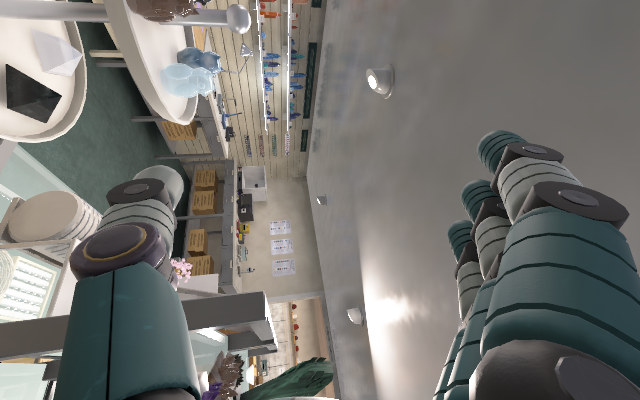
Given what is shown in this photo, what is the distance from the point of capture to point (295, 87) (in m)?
3.426

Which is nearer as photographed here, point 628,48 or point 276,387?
point 628,48

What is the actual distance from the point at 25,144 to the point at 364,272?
2361 mm

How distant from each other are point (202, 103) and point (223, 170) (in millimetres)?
1993

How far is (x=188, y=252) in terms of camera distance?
3.746 m

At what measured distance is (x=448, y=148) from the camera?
3.463 ft

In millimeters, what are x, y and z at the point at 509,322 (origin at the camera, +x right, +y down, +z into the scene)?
(43, 28, 62)

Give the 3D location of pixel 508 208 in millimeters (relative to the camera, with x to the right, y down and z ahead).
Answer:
(87, 4, 124)

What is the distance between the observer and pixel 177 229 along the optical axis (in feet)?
13.179

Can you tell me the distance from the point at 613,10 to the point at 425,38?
704 millimetres

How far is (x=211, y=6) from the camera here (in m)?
2.610

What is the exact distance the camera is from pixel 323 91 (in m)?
3.202

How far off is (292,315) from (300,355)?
1.001m

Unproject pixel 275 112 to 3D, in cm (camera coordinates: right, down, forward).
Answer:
(-62.7, -123.2, 380.2)

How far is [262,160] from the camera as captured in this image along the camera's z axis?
4.623m

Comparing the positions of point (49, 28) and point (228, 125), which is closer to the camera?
point (49, 28)

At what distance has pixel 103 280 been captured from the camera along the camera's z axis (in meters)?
0.102

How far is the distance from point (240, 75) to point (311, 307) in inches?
254.78

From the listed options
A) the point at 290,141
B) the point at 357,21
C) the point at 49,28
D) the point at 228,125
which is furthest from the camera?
the point at 290,141

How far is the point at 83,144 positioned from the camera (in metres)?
2.100

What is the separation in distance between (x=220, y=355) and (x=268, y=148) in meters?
4.123

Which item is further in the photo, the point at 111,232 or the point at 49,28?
the point at 49,28

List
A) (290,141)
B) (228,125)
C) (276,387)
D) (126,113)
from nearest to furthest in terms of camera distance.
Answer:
(276,387)
(126,113)
(228,125)
(290,141)
